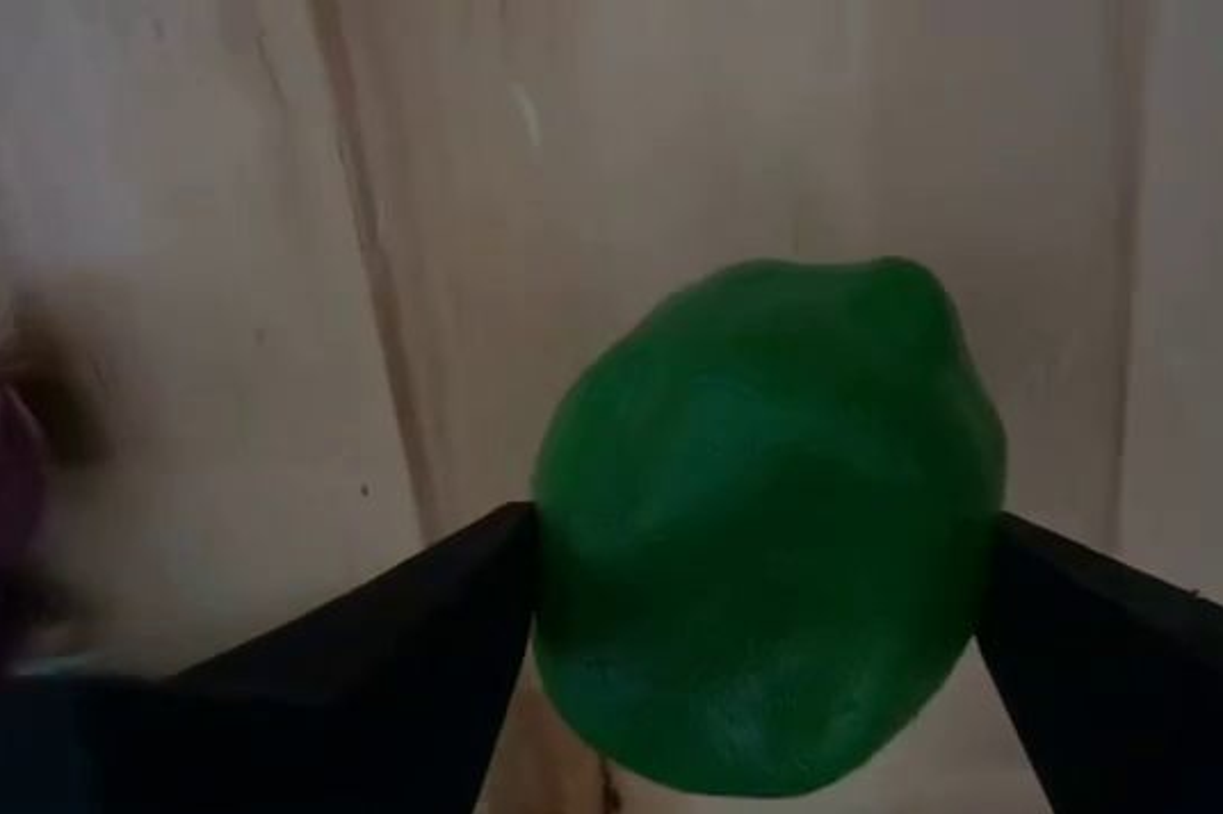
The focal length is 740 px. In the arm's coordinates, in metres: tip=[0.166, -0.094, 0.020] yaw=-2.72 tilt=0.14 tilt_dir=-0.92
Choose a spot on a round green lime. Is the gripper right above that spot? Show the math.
Round green lime: pixel (763, 525)
Going straight down, the gripper lands at: (762, 545)
Gap right in the image ≈ -0.001 m
Gap up in the image ≈ 0.010 m
Image right, in the arm's axes = (cos(yaw), sin(yaw)) = (cos(-2.72), sin(-2.72)) = (-0.912, -0.409)
Image up, in the arm's axes = (-sin(yaw), cos(yaw)) = (0.409, -0.912)
Move = gap right × image right + gap up × image up = -0.001 × (-0.912, -0.409) + 0.010 × (0.409, -0.912) = (0.005, -0.009) m
Target = tip + move = (0.166, -0.094) + (0.005, -0.009) = (0.171, -0.103) m
Distance to move = √(0.005² + (-0.009)²) = 0.010 m
Lined up (within 0.02 m)? 0.010 < 0.02, so yes
